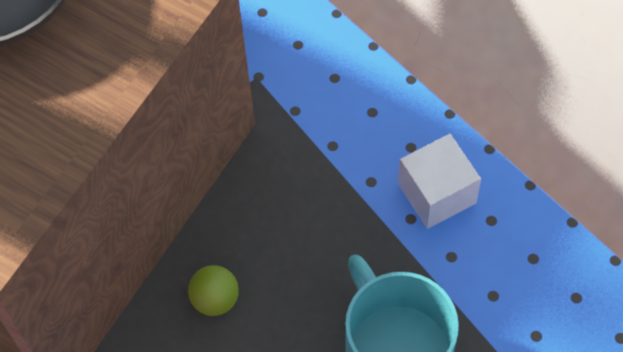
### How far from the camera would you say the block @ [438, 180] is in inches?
The block @ [438, 180] lies at roughly 46.7 inches from the camera.

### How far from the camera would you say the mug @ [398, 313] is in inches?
The mug @ [398, 313] lies at roughly 46.6 inches from the camera.

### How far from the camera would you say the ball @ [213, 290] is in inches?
The ball @ [213, 290] lies at roughly 45.5 inches from the camera.

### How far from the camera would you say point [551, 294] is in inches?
Point [551, 294] lies at roughly 46.9 inches from the camera.

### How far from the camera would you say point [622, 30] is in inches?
Point [622, 30] lies at roughly 51.2 inches from the camera.

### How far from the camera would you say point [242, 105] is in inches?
Point [242, 105] lies at roughly 47.7 inches from the camera.

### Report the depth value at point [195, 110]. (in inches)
From where the picture was taken, point [195, 110] is about 43.9 inches away.

